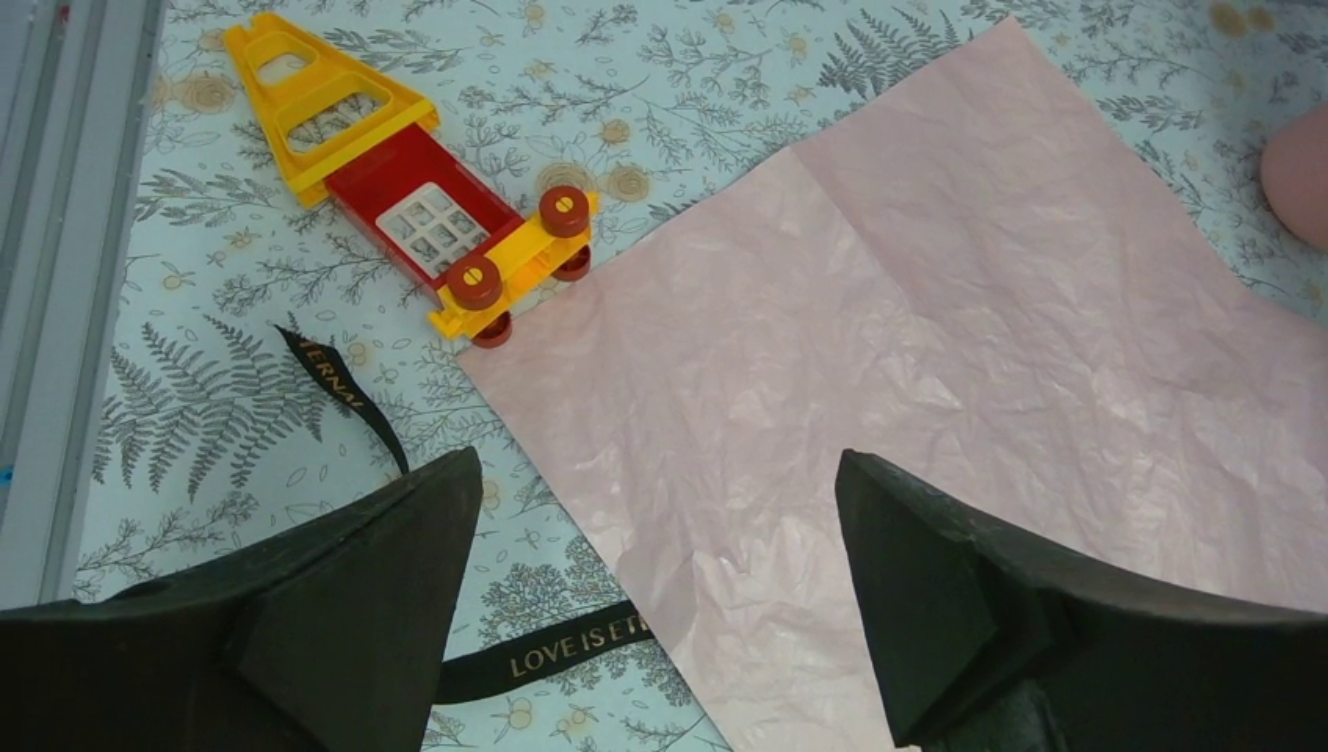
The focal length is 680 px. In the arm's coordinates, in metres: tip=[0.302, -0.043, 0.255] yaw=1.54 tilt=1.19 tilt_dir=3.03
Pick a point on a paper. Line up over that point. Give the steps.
Paper: pixel (948, 298)
Going straight down, the gripper lands at: (577, 547)
Gap right in the image ≈ 0.248 m
Gap up in the image ≈ 0.171 m
Image right, in the arm's axes = (cos(yaw), sin(yaw)) = (cos(1.54), sin(1.54)) = (0.031, 1.000)
Image up, in the arm's axes = (-sin(yaw), cos(yaw)) = (-1.000, 0.031)
Move = gap right × image right + gap up × image up = 0.248 × (0.031, 1.000) + 0.171 × (-1.000, 0.031) = (-0.163, 0.253) m
New position = tip + move = (0.302, -0.043) + (-0.163, 0.253) = (0.139, 0.210) m
Length of the move = √((-0.163)² + 0.253²) = 0.301 m
Lined up before moving (within 0.02 m)? 0.301 ≥ 0.02, so no
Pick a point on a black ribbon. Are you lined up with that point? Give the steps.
Black ribbon: pixel (481, 674)
Going straight down, the gripper lands at: (577, 547)
Gap right in the image ≈ -0.047 m
Gap up in the image ≈ -0.065 m
Image right, in the arm's axes = (cos(yaw), sin(yaw)) = (cos(1.54), sin(1.54)) = (0.031, 1.000)
Image up, in the arm's axes = (-sin(yaw), cos(yaw)) = (-1.000, 0.031)
Move = gap right × image right + gap up × image up = -0.047 × (0.031, 1.000) + (-0.065) × (-1.000, 0.031) = (0.064, -0.049) m
New position = tip + move = (0.302, -0.043) + (0.064, -0.049) = (0.366, -0.092) m
Length of the move = √(0.064² + (-0.049)²) = 0.081 m
Lined up (within 0.02 m)? 0.081 ≥ 0.02, so no
